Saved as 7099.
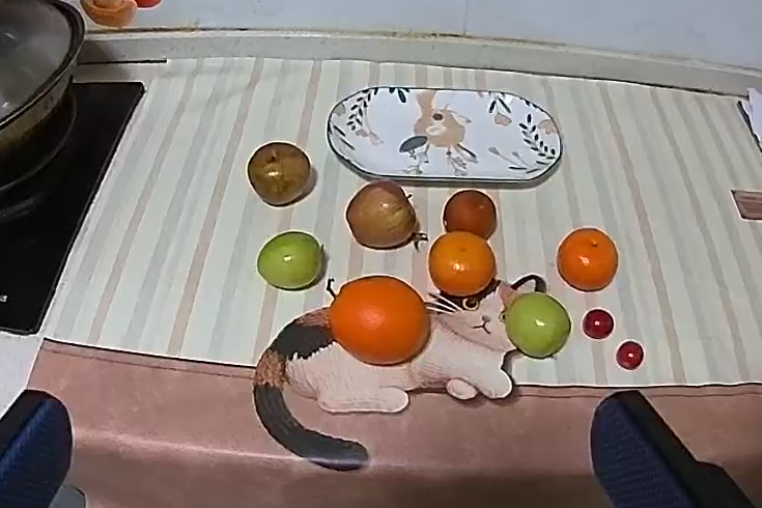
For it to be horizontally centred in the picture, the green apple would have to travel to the left.
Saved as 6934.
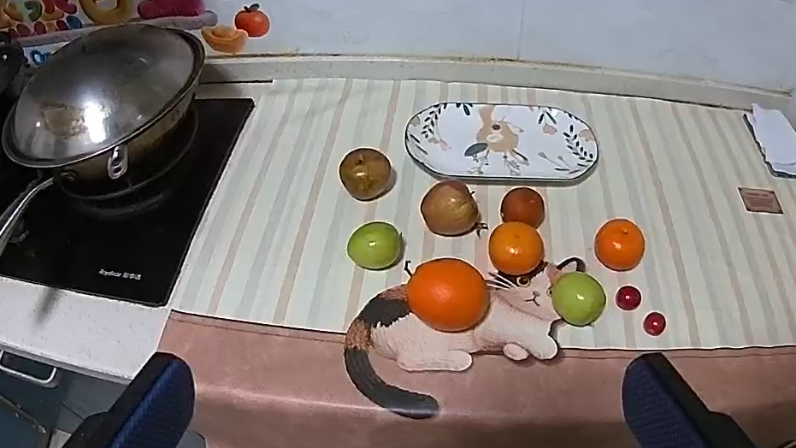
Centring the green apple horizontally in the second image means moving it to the left.
